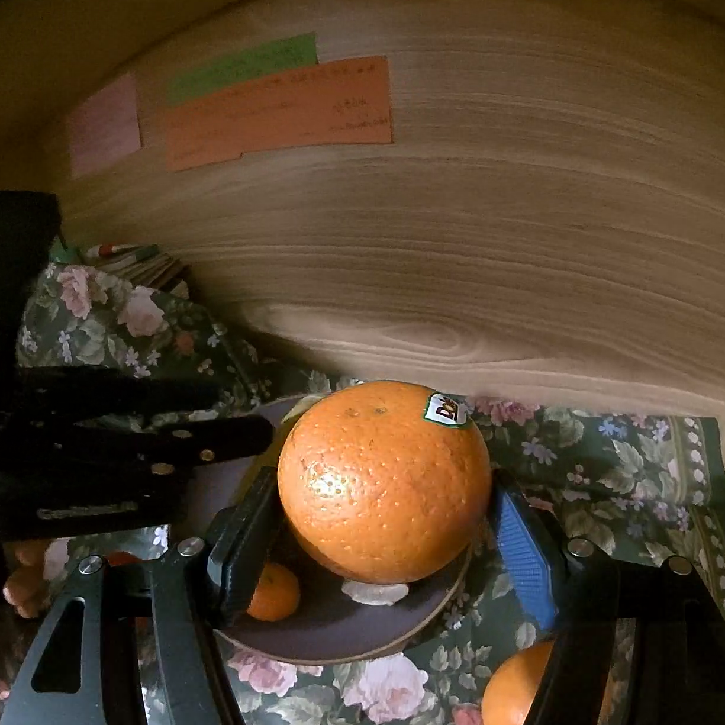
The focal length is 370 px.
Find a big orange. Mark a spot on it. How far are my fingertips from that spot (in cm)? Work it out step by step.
Where the fingertips would meet: at (386, 485), depth ≈ 12.9 cm
Big orange: at (384, 481), depth ≈ 8.6 cm
Forward = object depth − fingertip depth = 8.6 − 12.9 = -4.3 cm
Right of the fingertips ≈ -0.1 cm
Down from the fingertips ≈ -1.3 cm
Distance = √(forward² + right² + down²) = √((-4.3)² + (-0.1)² + (-1.3)²) = 4.5 cm
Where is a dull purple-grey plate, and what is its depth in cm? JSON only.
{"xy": [334, 632], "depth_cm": 15.8}
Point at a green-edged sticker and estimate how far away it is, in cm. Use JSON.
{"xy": [445, 411], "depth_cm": 10.1}
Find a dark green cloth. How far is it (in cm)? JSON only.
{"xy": [617, 466], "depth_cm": 22.6}
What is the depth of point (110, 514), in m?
0.083
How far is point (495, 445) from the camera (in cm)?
25.7
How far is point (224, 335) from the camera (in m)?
0.272
